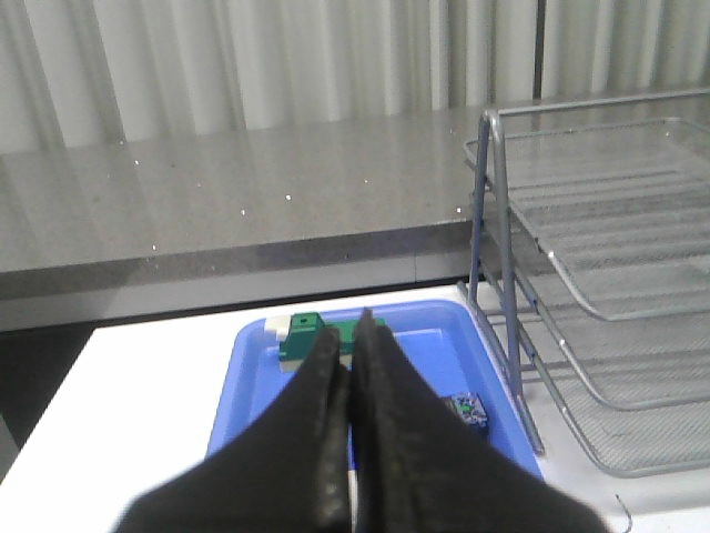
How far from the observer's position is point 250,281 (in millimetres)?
699

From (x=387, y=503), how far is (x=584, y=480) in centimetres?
43.6

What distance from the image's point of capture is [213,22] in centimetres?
115.0

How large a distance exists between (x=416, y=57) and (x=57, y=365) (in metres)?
0.941

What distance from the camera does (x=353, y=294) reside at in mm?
721

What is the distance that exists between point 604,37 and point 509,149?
0.776 m

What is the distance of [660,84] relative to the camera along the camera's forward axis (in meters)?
1.319

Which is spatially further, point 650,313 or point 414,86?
point 414,86

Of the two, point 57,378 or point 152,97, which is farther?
point 152,97

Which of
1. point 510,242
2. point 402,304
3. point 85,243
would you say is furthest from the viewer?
point 85,243

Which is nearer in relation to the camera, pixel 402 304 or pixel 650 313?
pixel 650 313

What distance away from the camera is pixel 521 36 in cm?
122.2

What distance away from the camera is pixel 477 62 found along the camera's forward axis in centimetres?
124.3

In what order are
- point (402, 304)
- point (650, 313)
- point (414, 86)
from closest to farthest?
point (650, 313)
point (402, 304)
point (414, 86)

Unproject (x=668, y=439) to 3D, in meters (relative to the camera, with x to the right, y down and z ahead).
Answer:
(0.262, 0.165, 0.459)

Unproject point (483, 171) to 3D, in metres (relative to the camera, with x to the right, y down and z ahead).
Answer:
(0.124, -0.069, 0.530)

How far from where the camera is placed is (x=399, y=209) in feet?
2.399

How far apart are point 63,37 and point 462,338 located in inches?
40.82

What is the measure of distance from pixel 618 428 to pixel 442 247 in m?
0.293

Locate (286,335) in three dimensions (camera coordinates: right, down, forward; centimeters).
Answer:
(-7.3, 9.9, 57.3)

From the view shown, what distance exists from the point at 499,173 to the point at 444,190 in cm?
32.2

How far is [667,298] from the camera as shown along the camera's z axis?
382 mm

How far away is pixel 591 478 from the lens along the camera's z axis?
436mm
